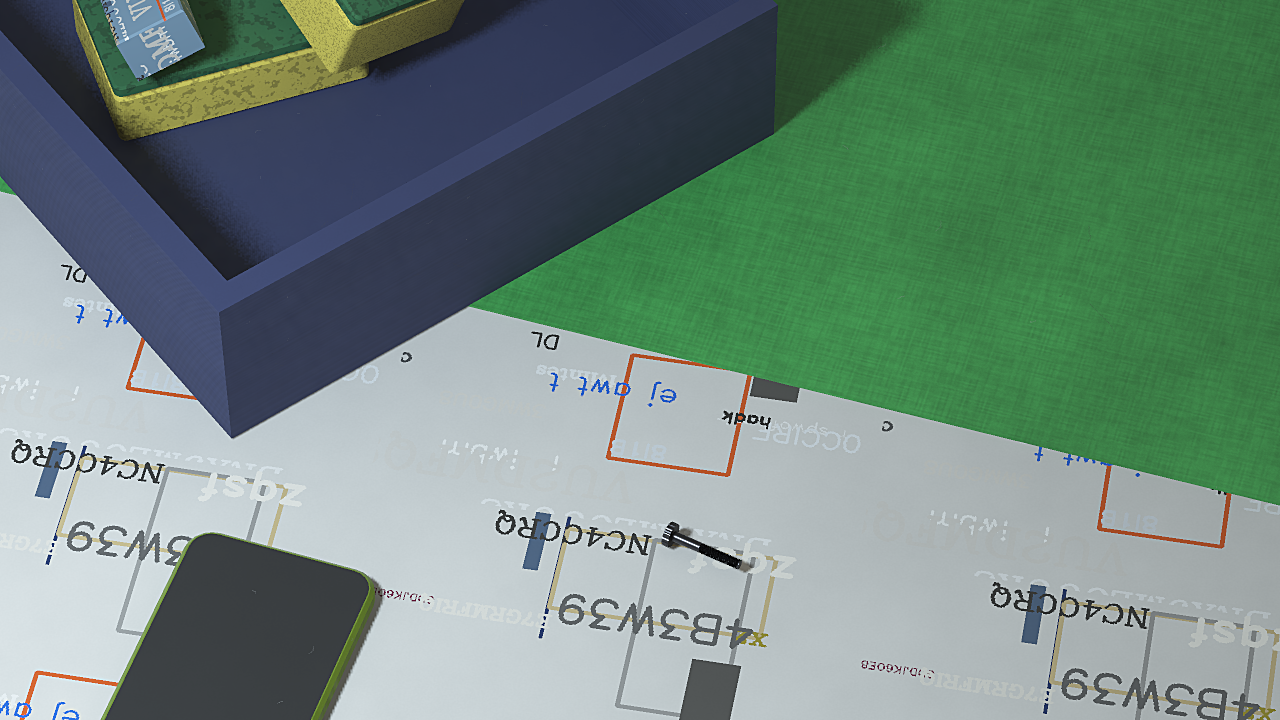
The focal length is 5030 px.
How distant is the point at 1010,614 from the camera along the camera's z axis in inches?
73.28

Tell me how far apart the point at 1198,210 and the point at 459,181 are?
0.302m

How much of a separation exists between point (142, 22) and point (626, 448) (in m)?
0.253

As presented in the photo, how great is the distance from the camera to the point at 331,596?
1856mm

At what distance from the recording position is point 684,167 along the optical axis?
1.985 meters

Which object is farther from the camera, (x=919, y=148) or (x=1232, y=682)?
(x=919, y=148)

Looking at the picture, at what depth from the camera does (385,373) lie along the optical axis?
1934 millimetres

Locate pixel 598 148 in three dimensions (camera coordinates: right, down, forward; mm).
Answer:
(-16, -81, 1939)

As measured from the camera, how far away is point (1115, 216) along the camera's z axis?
198.3cm

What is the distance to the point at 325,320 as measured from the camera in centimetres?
190.0

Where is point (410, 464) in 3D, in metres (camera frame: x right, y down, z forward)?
(-0.087, 0.040, 1.906)

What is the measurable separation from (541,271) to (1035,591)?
0.241 meters

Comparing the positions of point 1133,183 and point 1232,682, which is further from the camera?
point 1133,183

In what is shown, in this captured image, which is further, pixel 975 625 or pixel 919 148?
pixel 919 148

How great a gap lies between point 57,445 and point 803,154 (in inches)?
12.67

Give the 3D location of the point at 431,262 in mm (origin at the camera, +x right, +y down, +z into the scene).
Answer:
(-79, -37, 1919)

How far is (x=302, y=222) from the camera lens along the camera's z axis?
6.485ft

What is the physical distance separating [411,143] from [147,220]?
156 millimetres

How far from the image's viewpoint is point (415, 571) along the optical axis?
1.874 metres

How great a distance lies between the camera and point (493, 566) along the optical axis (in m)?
1.875

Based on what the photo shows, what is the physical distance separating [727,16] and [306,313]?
20.5 cm
